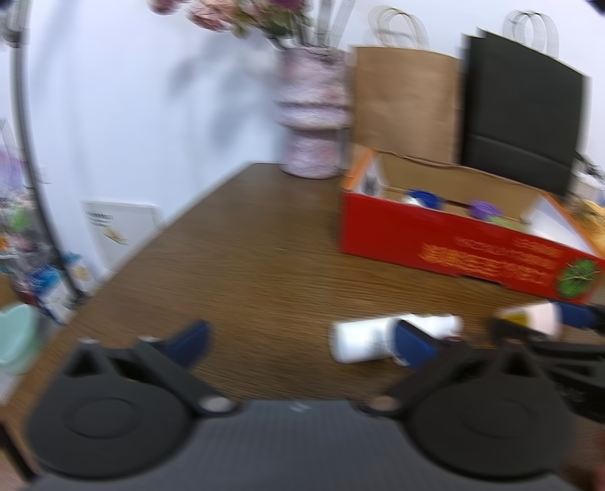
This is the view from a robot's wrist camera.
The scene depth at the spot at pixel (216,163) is 67.0 cm.
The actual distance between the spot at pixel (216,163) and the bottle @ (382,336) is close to 62.8 cm.
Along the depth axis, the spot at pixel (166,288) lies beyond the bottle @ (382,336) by 7.5 cm.
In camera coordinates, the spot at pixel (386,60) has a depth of 41.2 cm.
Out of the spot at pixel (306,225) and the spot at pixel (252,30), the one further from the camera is the spot at pixel (252,30).
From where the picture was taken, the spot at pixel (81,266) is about 102.2 cm away.
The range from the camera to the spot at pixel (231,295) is 24.6 cm.
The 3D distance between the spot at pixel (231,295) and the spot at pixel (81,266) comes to 123.4 cm.
